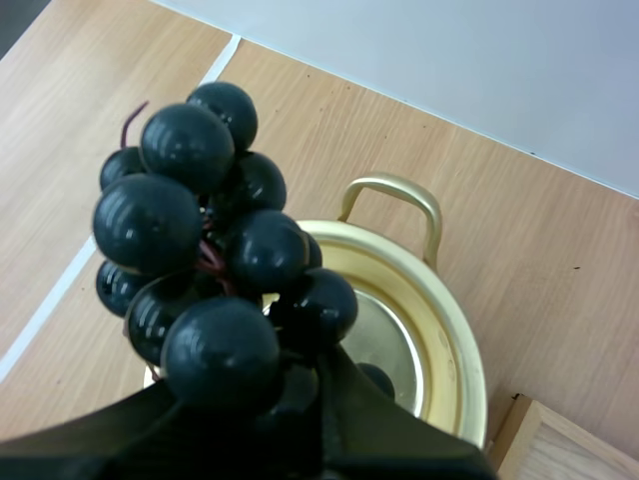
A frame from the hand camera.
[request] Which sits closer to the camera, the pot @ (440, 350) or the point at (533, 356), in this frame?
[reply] The pot @ (440, 350), it seems.
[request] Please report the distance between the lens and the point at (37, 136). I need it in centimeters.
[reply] About 35.3cm.
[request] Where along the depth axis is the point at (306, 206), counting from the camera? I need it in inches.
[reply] Approximately 11.4in.
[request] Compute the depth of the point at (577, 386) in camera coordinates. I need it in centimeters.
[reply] Depth: 22.7cm.
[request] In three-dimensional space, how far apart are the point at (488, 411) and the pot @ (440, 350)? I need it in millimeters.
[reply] roughly 86mm
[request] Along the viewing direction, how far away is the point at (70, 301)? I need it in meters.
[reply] I'd say 0.299m.
